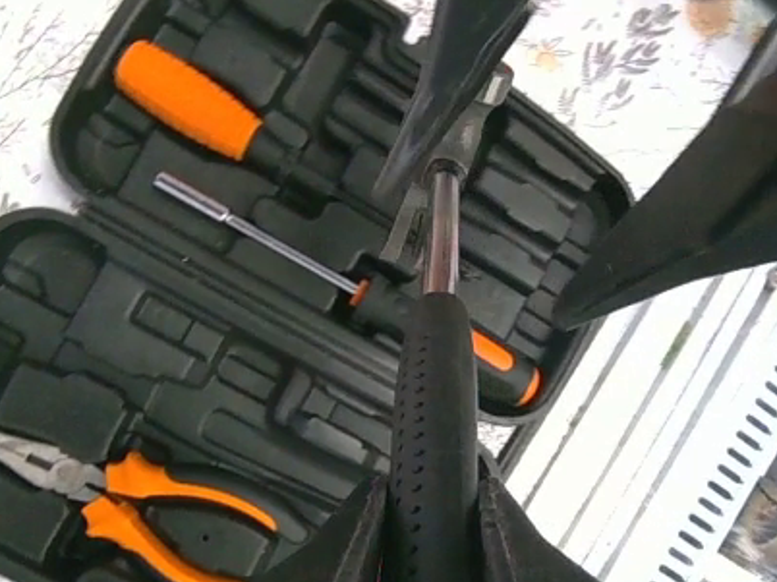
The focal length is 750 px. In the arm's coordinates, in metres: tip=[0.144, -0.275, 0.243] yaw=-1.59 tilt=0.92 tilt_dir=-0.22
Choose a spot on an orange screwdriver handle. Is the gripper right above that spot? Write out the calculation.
Orange screwdriver handle: pixel (169, 87)
Going straight down, the gripper lands at: (323, 440)
Offset right in the picture ≈ -0.069 m
Offset up in the picture ≈ 0.152 m
Picture right, in the arm's axes = (cos(yaw), sin(yaw)) = (cos(-1.59), sin(-1.59)) = (-0.019, -1.000)
Picture up, in the arm's axes = (-sin(yaw), cos(yaw)) = (1.000, -0.019)
Move = offset right × picture right + offset up × picture up = -0.069 × (-0.019, -1.000) + 0.152 × (1.000, -0.019) = (0.153, 0.066) m
New position = tip + move = (0.144, -0.275) + (0.153, 0.066) = (0.297, -0.209) m
Distance to move = √(0.153² + 0.066²) = 0.167 m
Lined up (within 0.02 m)? 0.167 ≥ 0.02, so no
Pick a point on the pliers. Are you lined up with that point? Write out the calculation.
Pliers: pixel (109, 490)
Going straight down, the gripper lands at: (323, 440)
Offset right in the picture ≈ -0.093 m
Offset up in the picture ≈ -0.022 m
Picture right, in the arm's axes = (cos(yaw), sin(yaw)) = (cos(-1.59), sin(-1.59)) = (-0.019, -1.000)
Picture up, in the arm's axes = (-sin(yaw), cos(yaw)) = (1.000, -0.019)
Move = offset right × picture right + offset up × picture up = -0.093 × (-0.019, -1.000) + (-0.022) × (1.000, -0.019) = (-0.020, 0.093) m
New position = tip + move = (0.144, -0.275) + (-0.020, 0.093) = (0.124, -0.182) m
Distance to move = √((-0.020)² + 0.093²) = 0.095 m
Lined up (within 0.02 m)? 0.095 ≥ 0.02, so no
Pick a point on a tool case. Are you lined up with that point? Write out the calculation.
Tool case: pixel (118, 325)
Going straight down, the gripper lands at: (323, 440)
Offset right in the picture ≈ -0.089 m
Offset up in the picture ≈ 0.049 m
Picture right, in the arm's axes = (cos(yaw), sin(yaw)) = (cos(-1.59), sin(-1.59)) = (-0.019, -1.000)
Picture up, in the arm's axes = (-sin(yaw), cos(yaw)) = (1.000, -0.019)
Move = offset right × picture right + offset up × picture up = -0.089 × (-0.019, -1.000) + 0.049 × (1.000, -0.019) = (0.051, 0.088) m
New position = tip + move = (0.144, -0.275) + (0.051, 0.088) = (0.195, -0.187) m
Distance to move = √(0.051² + 0.088²) = 0.102 m
Lined up (within 0.02 m)? 0.102 ≥ 0.02, so no
